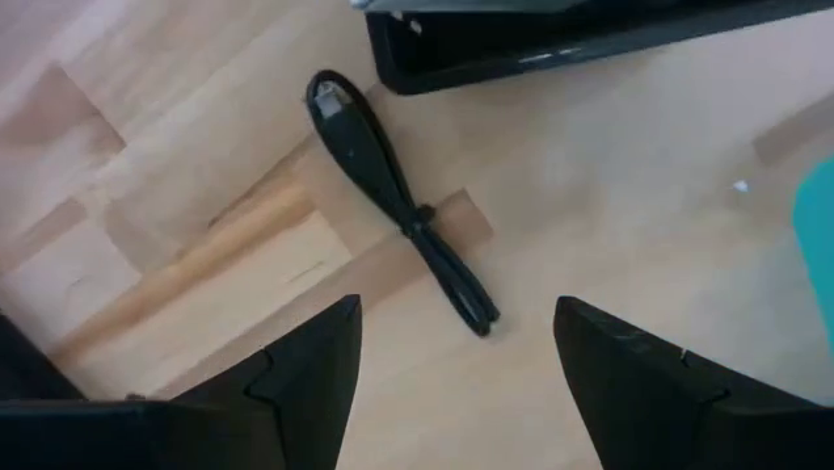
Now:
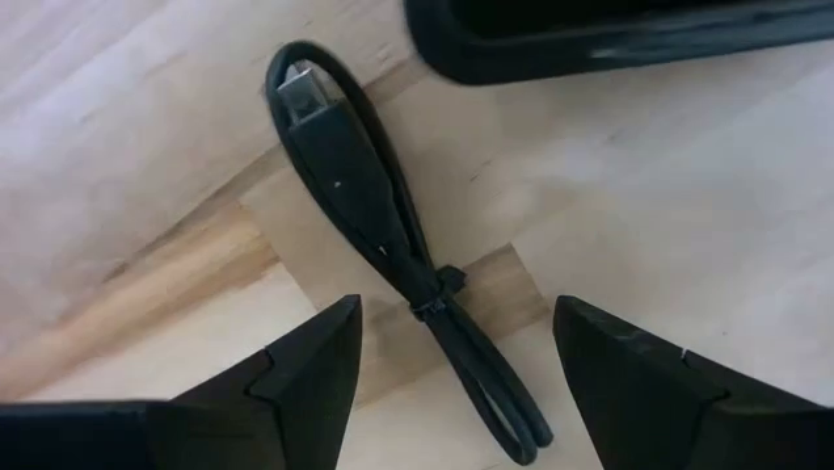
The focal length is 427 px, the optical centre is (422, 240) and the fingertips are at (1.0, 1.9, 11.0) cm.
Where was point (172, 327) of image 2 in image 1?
[248, 258]
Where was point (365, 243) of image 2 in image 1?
[370, 192]
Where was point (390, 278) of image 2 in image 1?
[388, 212]
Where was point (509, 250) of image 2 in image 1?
[463, 192]
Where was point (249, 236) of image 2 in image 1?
[296, 193]
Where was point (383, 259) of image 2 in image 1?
[383, 201]
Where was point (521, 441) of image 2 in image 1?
[479, 321]
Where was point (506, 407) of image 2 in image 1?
[471, 300]
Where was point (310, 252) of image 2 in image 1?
[336, 201]
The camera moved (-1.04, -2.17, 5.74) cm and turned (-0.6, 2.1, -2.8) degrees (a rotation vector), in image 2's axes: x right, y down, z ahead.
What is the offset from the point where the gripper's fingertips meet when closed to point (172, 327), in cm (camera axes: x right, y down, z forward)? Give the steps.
Match in image 1: (248, 258)
Lens distortion: small
Corrected for the turn = (248, 258) rotated by (0.6, -2.1, 2.8) degrees = (229, 245)
Parallax in y = 245 - 327 = -82 px
Pixels from centre = 245 - 240 = 5 px
Depth = (focal length · move down - pixels from centre · move ahead) / parallax = (427 · (-2.17) - 5 · 5.74) / (-82) = (-926.59 - 28.7) / (-82) = -955.29 / (-82) = 11.6 cm
Right of the camera = (x - centre x) · depth / focal length = (172 - 422) · 11.6 / 427 = -6.8 cm
Down from the camera = (y - centre y) · depth / focal length = (327 - 240) · 11.6 / 427 = 2.4 cm
From the fingertips = (right, down, depth) - fingertips = (-6.8, 2.4, 11.6) - (1.0, 1.9, 11.0) = (-7.8, 0.5, 0.6) cm
Would the fingertips close on that exact spot? no
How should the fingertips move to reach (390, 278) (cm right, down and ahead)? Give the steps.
Match in image 1: (388, 212)
Lens distortion: small
Corrected for the turn = (388, 212) rotated by (0.6, -2.1, 2.8) degrees = (374, 205)
Parallax in y = 205 - 278 = -73 px
Pixels from centre = 205 - 240 = -35 px
Depth = (focal length · move down - pixels from centre · move ahead) / parallax = (427 · (-2.17) - (-35) · 5.74) / (-73) = (-926.59 - (-200.9)) / (-73) = -725.69 / (-73) = 9.9 cm
Right of the camera = (x - centre x) · depth / focal length = (390 - 422) · 9.9 / 427 = -0.7 cm
Down from the camera = (y - centre y) · depth / focal length = (278 - 240) · 9.9 / 427 = 0.9 cm
From the fingertips = (right, down, depth) - fingertips = (-0.7, 0.9, 9.9) - (1.0, 1.9, 11.0) = (-1.7, -1.0, -1.1) cm
Would the fingertips close on that exact spot? maybe
